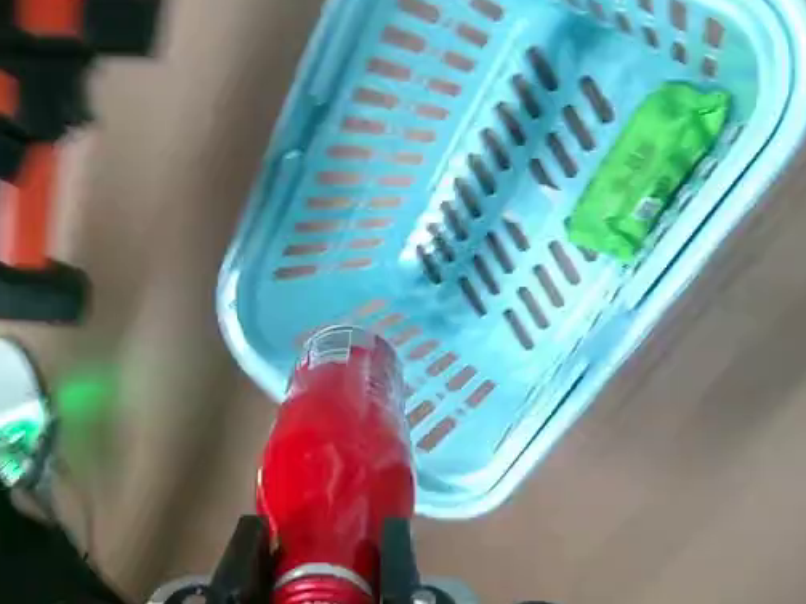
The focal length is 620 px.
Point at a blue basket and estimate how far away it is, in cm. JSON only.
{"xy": [471, 80], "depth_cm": 46.1}
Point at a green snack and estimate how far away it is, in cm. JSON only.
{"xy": [677, 124], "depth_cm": 37.5}
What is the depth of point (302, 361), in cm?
23.2
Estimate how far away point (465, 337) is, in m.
0.52
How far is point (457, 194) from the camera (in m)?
0.51
